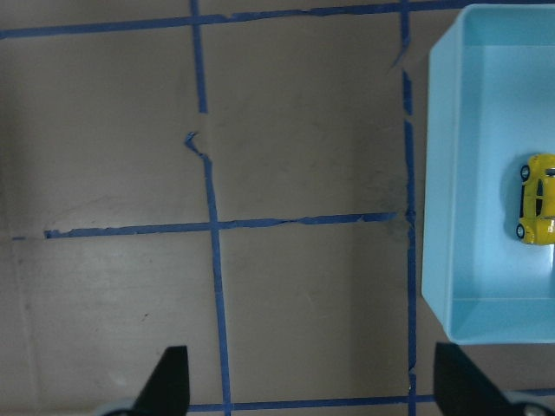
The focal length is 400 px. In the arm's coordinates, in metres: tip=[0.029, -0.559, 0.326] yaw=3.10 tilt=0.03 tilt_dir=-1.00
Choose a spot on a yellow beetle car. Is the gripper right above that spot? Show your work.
Yellow beetle car: at (536, 223)
Spot straight below the gripper: (294, 236)
Offset right in the image ≈ 0.273 m
Offset up in the image ≈ 0.017 m
Image right, in the arm's axes = (cos(yaw), sin(yaw)) = (cos(3.10), sin(3.10)) = (-0.999, 0.042)
Image up, in the arm's axes = (-sin(yaw), cos(yaw)) = (-0.042, -0.999)
Move = offset right × image right + offset up × image up = 0.273 × (-0.999, 0.042) + 0.017 × (-0.042, -0.999) = (-0.273, -0.006) m
Target = tip + move = (0.029, -0.559) + (-0.273, -0.006) = (-0.244, -0.565) m
Distance to move = √((-0.273)² + (-0.006)²) = 0.273 m
Lined up (within 0.02 m)? 0.273 ≥ 0.02, so no
